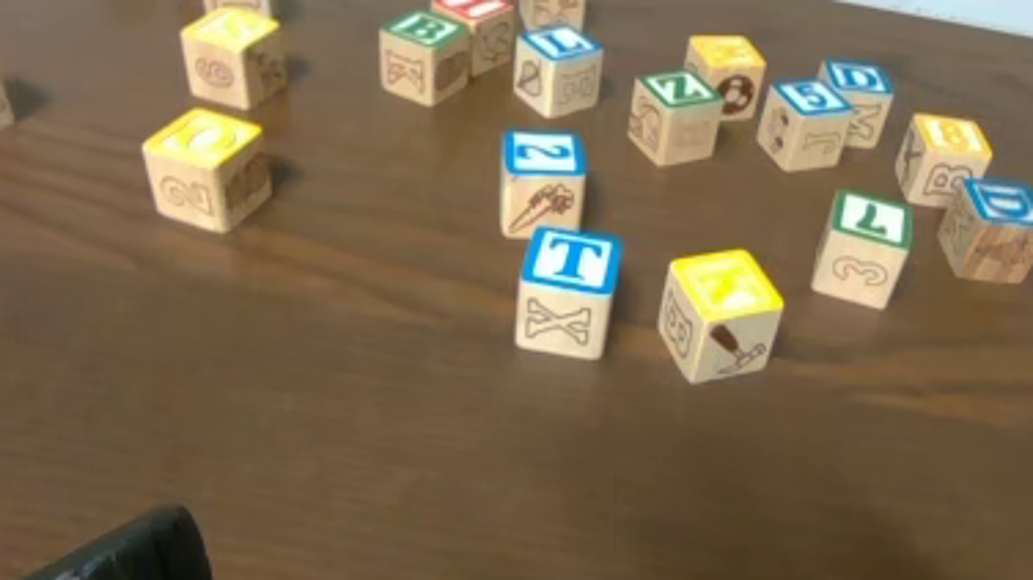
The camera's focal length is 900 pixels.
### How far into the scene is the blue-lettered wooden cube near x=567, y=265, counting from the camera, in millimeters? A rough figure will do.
286

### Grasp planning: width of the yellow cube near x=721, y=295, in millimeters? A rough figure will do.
43

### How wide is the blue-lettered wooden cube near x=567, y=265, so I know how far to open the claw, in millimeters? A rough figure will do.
29

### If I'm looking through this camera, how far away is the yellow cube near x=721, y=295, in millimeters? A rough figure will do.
286

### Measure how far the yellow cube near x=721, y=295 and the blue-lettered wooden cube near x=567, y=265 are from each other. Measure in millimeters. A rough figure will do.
50

